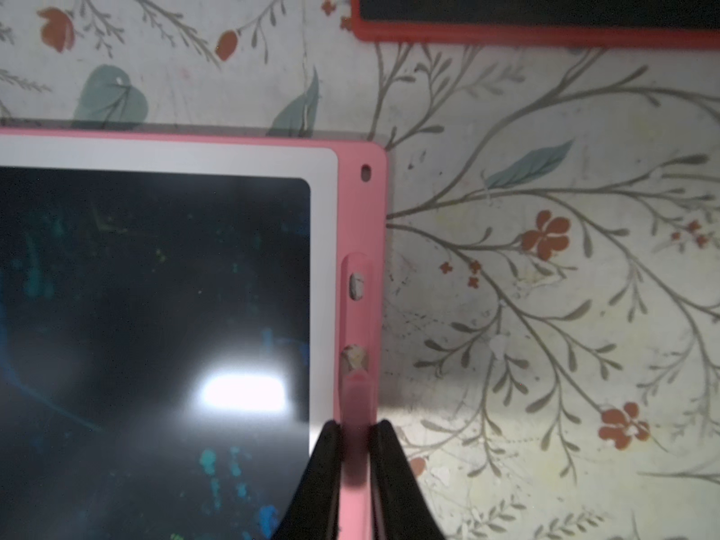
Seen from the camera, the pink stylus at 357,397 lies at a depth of 3.9 in.
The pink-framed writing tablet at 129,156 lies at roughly 3.7 in from the camera.
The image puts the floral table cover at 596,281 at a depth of 4.1 in.
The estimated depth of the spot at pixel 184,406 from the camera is 4.2 in.
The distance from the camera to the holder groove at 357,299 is 4.0 in.
